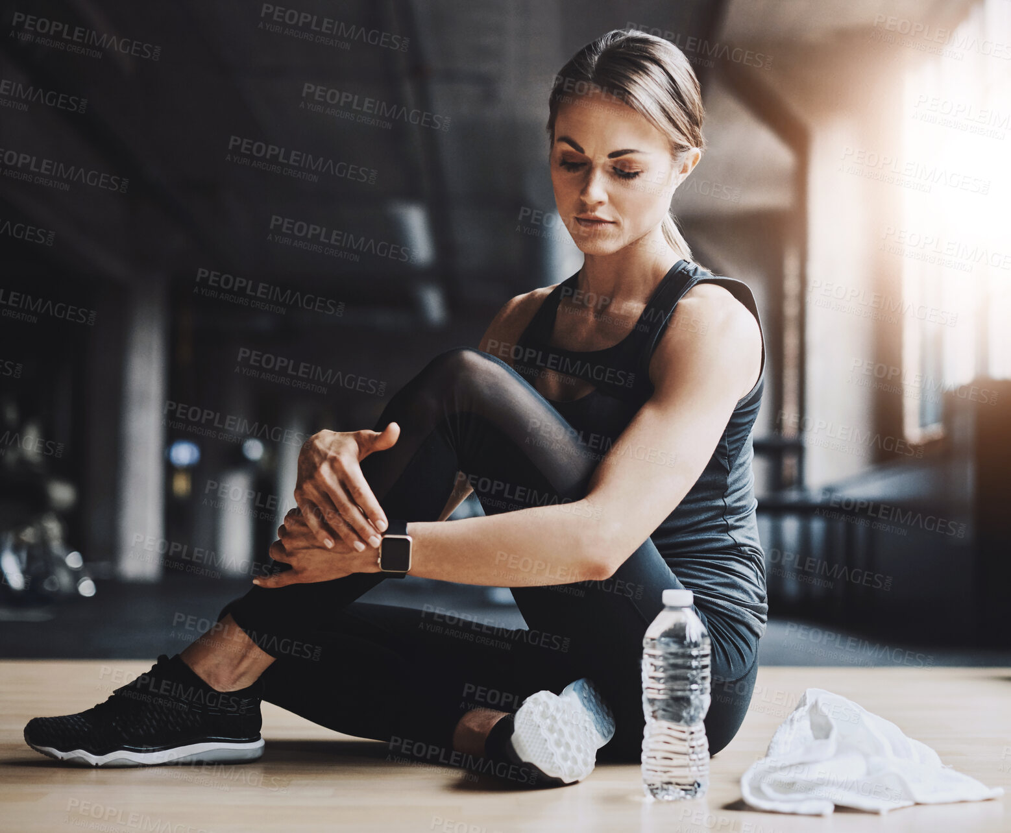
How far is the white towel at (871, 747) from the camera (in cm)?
134.1
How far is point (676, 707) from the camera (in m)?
1.329
